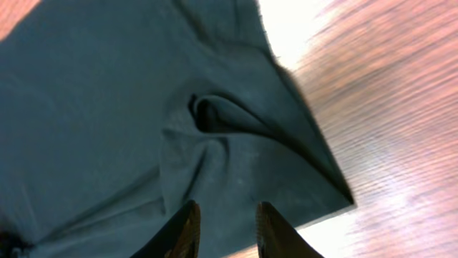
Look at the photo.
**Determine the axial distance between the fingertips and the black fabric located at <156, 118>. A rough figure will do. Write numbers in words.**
twelve centimetres

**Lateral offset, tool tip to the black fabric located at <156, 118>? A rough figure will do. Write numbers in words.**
six centimetres left

